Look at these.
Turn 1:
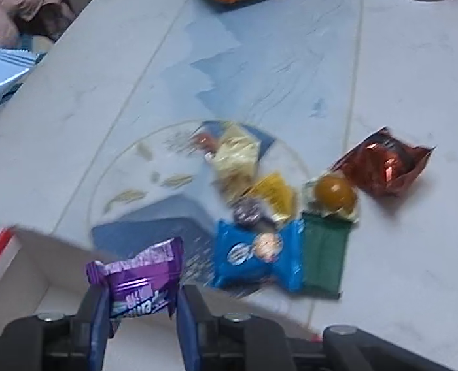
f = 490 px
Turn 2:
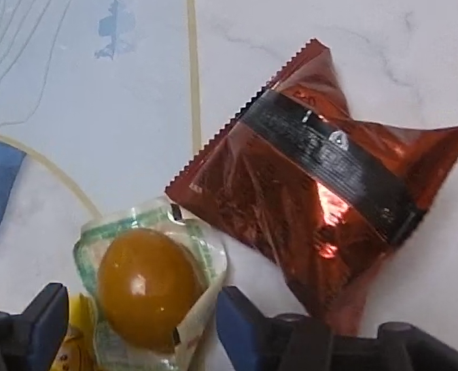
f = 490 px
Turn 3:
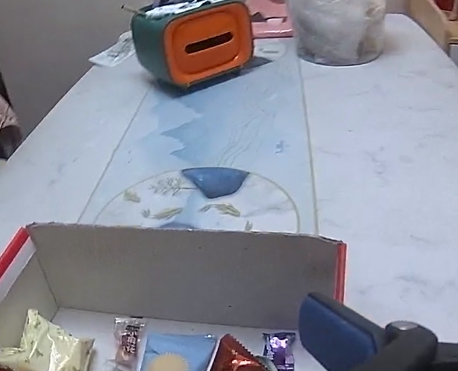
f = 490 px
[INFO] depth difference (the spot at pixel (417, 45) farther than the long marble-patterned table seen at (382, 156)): 13.2 inches
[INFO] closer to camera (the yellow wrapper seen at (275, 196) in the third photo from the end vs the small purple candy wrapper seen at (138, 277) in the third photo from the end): The small purple candy wrapper
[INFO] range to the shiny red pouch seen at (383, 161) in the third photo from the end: 18.8 inches
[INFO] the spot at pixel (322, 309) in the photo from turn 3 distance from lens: 4.6 inches
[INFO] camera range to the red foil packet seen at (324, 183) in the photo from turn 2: 5.4 inches
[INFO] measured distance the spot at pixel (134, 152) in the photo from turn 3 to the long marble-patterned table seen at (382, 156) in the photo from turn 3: 14.2 inches
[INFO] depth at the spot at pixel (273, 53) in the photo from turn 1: 26.6 inches
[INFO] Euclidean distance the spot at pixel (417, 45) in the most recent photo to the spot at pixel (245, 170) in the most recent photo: 23.2 inches
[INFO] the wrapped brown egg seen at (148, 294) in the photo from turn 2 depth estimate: 5.7 inches
